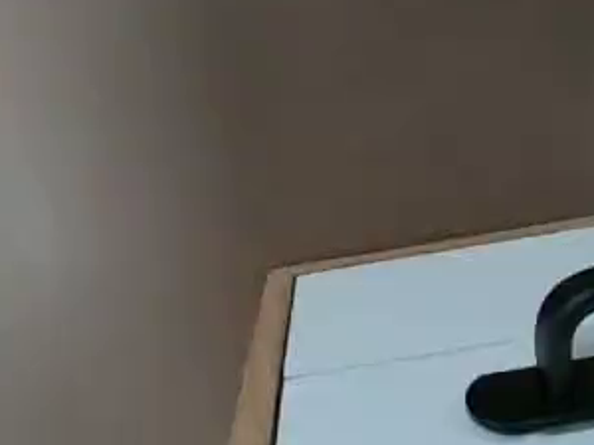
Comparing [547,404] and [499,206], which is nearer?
[547,404]

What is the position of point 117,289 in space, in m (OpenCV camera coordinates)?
(-0.081, 0.031, 0.356)

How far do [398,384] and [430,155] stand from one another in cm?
12.9

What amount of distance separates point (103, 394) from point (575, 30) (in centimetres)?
26.9

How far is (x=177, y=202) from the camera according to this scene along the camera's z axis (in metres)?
0.344

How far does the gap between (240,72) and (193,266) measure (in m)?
0.088

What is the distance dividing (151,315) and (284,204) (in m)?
0.082

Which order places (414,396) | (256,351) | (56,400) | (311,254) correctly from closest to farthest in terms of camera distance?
(414,396), (256,351), (311,254), (56,400)

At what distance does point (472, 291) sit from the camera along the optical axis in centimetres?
28.6

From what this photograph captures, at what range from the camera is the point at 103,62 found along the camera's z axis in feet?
1.080

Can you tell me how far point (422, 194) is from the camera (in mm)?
338

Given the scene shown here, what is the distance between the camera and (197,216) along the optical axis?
345mm

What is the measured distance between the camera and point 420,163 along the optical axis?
0.334 metres

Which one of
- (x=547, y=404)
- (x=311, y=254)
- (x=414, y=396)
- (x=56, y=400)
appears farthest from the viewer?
(x=56, y=400)

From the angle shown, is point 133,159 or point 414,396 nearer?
point 414,396

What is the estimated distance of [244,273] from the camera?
13.86 inches

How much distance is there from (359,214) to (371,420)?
0.137m

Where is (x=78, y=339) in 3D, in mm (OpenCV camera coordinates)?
(-101, 55, 364)

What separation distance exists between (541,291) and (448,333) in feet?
0.138

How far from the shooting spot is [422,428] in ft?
0.691

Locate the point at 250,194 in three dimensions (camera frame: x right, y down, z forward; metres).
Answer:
(-0.020, -0.011, 0.342)

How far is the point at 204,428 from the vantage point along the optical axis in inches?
14.76
